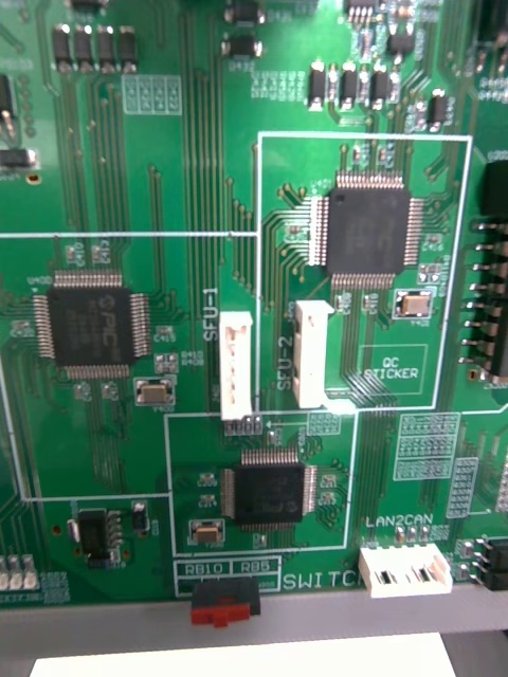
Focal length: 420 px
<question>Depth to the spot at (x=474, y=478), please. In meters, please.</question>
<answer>0.061 m</answer>
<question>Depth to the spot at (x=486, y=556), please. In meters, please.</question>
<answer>0.066 m</answer>
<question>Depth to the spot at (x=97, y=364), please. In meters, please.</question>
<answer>0.052 m</answer>
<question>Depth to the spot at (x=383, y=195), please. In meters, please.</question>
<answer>0.048 m</answer>
